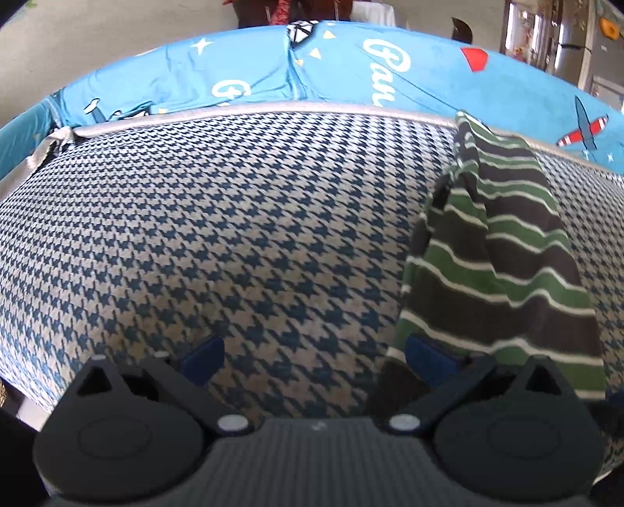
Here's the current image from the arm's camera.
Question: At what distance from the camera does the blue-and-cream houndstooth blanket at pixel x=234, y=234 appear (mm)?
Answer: That's 258 mm.

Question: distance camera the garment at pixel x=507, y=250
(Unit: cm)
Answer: The camera is 23.1 cm from the garment at pixel x=507, y=250.

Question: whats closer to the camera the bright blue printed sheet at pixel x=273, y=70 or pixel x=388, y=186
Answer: It looks like pixel x=388, y=186 is nearer.

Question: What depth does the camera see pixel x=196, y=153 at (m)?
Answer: I'd say 0.369 m.

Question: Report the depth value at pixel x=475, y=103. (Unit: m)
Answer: Maybe 0.422 m.

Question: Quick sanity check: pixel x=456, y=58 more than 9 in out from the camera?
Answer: Yes.

